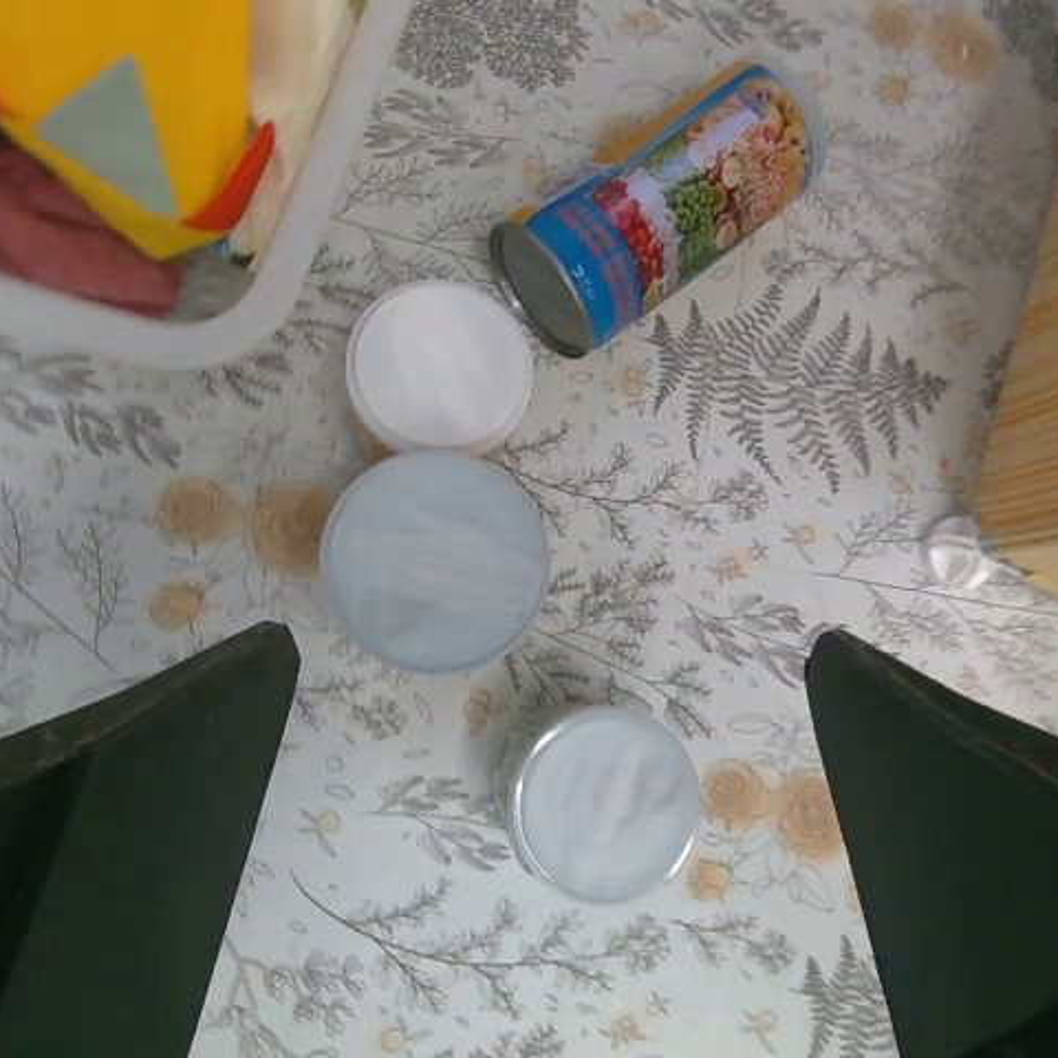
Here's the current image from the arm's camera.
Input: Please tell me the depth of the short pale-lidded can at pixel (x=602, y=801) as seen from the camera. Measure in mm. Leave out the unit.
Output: 298
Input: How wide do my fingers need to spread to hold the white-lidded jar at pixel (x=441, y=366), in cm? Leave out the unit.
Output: 7
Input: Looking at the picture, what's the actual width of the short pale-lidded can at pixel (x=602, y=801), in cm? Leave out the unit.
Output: 7
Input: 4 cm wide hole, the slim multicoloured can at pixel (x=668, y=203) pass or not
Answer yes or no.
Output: No.
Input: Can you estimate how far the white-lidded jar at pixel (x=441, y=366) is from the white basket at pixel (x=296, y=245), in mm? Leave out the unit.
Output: 62
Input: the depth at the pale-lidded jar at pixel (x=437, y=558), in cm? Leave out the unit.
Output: 28
